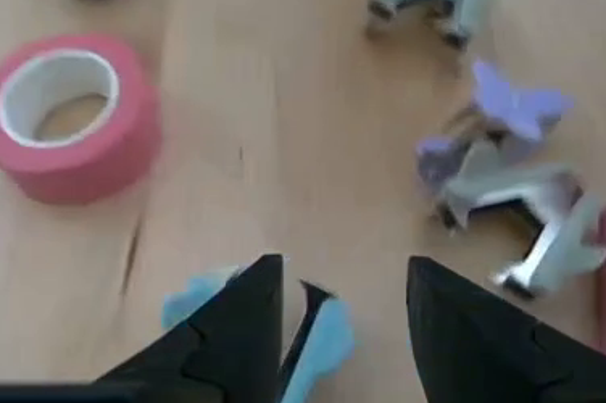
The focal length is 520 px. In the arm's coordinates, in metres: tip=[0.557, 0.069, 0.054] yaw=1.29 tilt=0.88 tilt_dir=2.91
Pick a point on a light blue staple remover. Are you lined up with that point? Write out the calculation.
Light blue staple remover: pixel (318, 340)
Spot straight below the gripper: (347, 338)
Gap right in the image ≈ -0.009 m
Gap up in the image ≈ -0.002 m
Image right, in the arm's axes = (cos(yaw), sin(yaw)) = (cos(1.29), sin(1.29)) = (0.277, 0.961)
Image up, in the arm's axes = (-sin(yaw), cos(yaw)) = (-0.961, 0.277)
Move = gap right × image right + gap up × image up = -0.009 × (0.277, 0.961) + (-0.002) × (-0.961, 0.277) = (-0.001, -0.009) m
Goal = tip + move = (0.557, 0.069) + (-0.001, -0.009) = (0.556, 0.060) m
Length of the move = √((-0.001)² + (-0.009)²) = 0.009 m
Lined up (within 0.02 m)? 0.009 < 0.02, so yes
